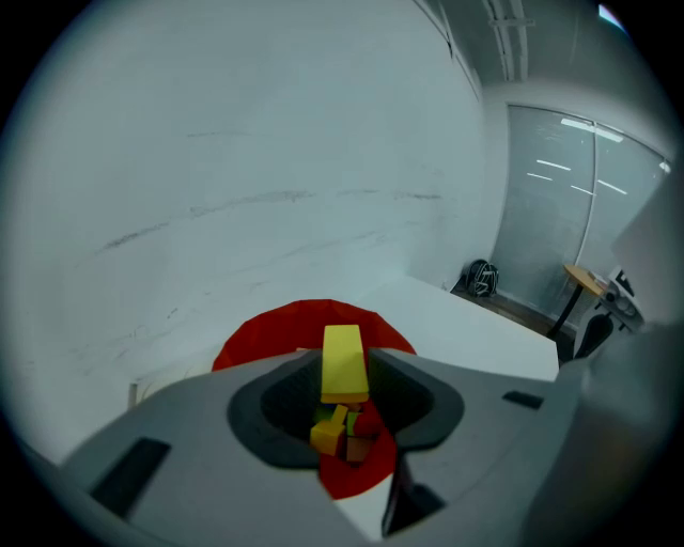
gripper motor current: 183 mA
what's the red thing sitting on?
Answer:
a white table by a wall
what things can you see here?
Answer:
there's a gripper, a yellow block, a red container with small coloured blocks, a white table, a coil of dark cable and glass panels.
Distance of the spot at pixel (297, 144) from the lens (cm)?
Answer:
22.4
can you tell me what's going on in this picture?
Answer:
a gripper is holding a yellow block over a red container that has more small blocks in it.
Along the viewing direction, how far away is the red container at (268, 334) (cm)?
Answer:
16.5
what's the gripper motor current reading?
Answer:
183 mA
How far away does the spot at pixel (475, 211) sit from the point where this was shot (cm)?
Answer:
122.7
